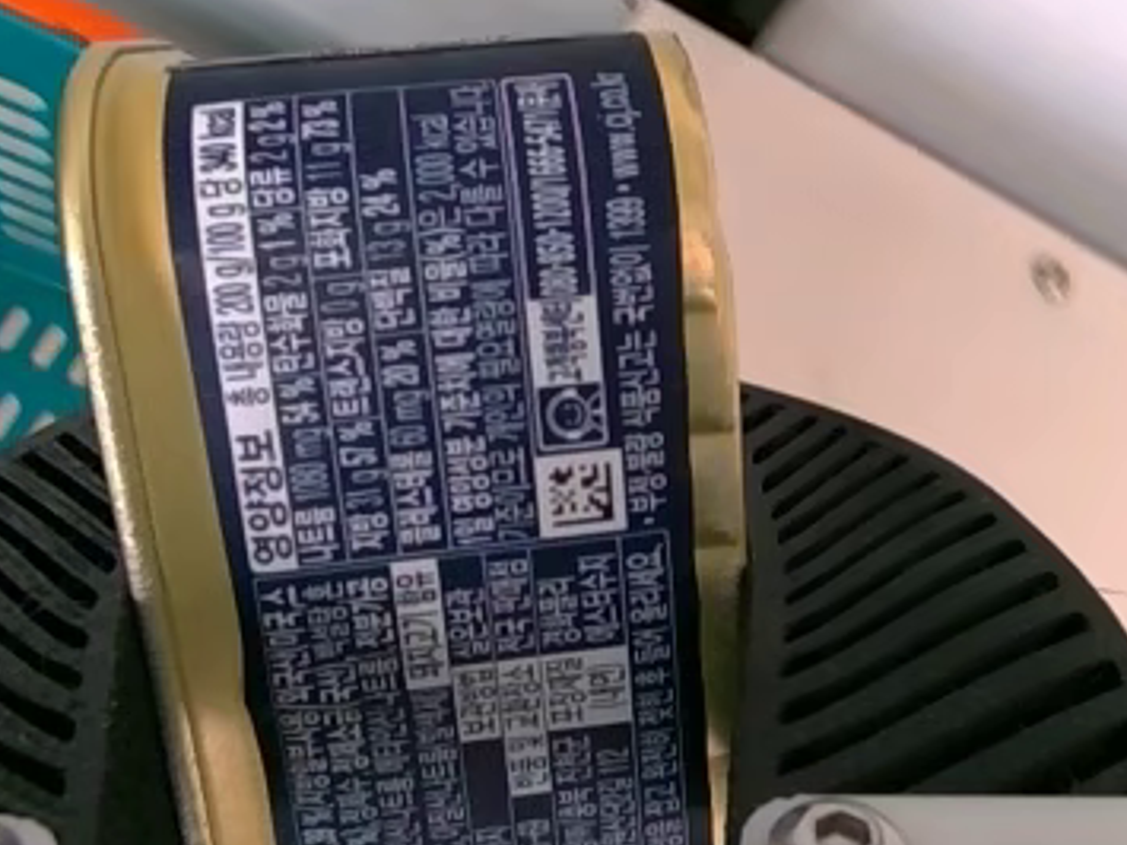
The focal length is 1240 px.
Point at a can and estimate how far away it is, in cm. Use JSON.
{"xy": [404, 300], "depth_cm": 9.3}
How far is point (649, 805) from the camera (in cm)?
10.4
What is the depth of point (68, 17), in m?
0.417
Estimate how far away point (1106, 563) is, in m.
0.401
